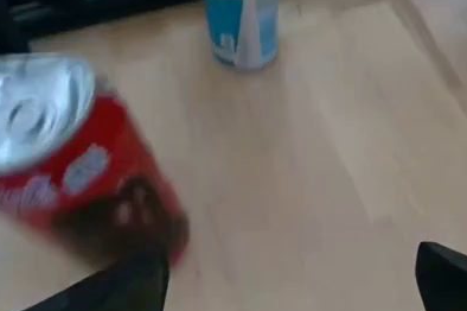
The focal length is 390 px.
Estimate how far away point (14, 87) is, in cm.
13.8
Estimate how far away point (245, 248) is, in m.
0.233
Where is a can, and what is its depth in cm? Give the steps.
Position in the image: (48, 147)
Endpoints: (10, 213), (130, 117)
Size in pixels = sqrt((130 - 10)^2 + (213 - 117)^2) = 154 px
True size: about 5.5 cm
Distance = focal length * true size / size in pixels = 390 * 5.5 / 154 = 13.9 cm
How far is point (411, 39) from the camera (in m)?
0.307
